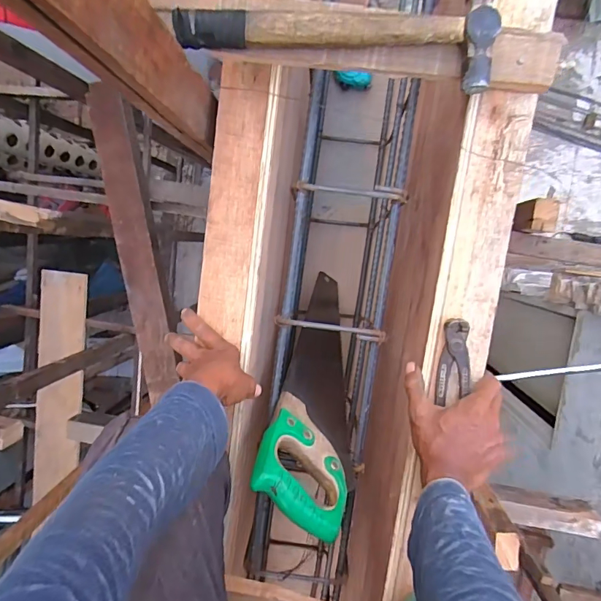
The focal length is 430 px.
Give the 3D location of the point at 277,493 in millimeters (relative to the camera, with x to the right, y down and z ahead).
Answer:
(-25, 210, 464)

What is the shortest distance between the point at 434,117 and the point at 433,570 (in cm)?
71.6

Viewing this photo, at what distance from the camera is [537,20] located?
0.44 meters

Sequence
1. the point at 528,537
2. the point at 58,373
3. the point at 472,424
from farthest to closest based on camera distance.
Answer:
the point at 528,537, the point at 58,373, the point at 472,424

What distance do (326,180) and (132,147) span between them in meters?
0.40

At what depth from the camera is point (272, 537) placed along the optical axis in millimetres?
970

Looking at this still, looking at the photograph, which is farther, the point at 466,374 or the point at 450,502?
the point at 466,374

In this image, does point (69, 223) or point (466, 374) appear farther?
point (69, 223)

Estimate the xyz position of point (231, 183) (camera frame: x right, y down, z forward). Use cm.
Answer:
(-8.0, -13.5, 49.3)

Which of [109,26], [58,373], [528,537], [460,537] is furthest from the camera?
[528,537]

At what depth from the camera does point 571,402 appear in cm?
195.0

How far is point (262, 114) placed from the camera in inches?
19.08

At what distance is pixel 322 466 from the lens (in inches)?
20.36

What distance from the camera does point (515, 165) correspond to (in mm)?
457

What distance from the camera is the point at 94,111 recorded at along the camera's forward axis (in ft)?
2.80

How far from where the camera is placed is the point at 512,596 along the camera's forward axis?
1.073ft

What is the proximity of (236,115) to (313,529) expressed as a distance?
46.7 cm

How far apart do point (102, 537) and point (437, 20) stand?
49.8 cm

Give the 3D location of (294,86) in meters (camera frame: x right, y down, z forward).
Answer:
(-0.008, -0.278, 0.554)

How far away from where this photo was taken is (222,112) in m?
0.49

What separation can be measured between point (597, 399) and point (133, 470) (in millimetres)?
1992

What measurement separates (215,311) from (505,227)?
340 mm

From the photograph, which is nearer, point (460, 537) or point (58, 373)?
point (460, 537)
